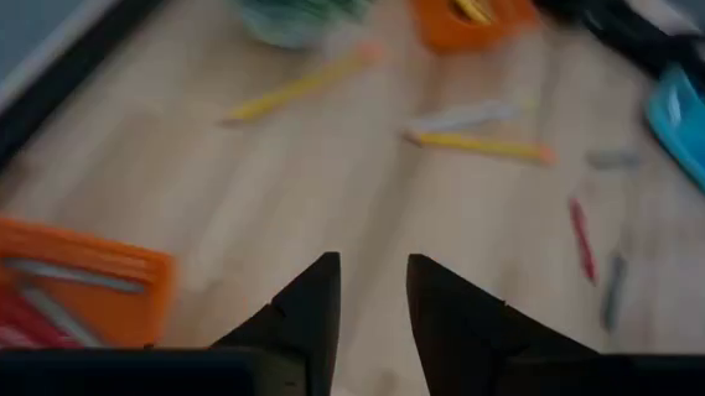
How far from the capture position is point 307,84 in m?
0.369

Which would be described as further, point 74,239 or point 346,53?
point 346,53

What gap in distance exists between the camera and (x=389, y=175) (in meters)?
0.369

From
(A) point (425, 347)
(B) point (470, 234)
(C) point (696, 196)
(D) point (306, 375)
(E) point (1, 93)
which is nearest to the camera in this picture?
(D) point (306, 375)

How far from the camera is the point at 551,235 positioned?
0.411 meters

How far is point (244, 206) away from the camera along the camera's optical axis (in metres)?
0.313

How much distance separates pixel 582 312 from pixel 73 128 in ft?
1.548

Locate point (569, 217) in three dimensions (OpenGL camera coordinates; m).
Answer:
(0.230, -0.021, -0.428)

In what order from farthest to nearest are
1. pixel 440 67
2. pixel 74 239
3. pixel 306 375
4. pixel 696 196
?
pixel 696 196 → pixel 440 67 → pixel 74 239 → pixel 306 375

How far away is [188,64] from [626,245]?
0.482 metres

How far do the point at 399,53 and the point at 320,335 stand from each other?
40.1cm

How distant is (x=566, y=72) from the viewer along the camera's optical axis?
51.2 centimetres

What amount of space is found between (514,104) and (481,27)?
9.6cm

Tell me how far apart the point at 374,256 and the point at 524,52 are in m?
0.338

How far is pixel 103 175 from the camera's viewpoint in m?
0.284

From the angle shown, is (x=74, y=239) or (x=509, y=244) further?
(x=509, y=244)

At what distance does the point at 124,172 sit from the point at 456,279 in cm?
28.0

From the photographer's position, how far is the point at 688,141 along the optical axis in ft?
1.684

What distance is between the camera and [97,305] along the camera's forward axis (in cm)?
25.3

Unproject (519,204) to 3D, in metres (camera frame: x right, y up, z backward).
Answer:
(0.170, -0.007, -0.411)

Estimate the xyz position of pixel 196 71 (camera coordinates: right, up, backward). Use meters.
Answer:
(-0.132, 0.107, -0.337)

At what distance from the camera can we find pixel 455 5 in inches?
17.97

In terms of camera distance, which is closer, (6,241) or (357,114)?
(6,241)
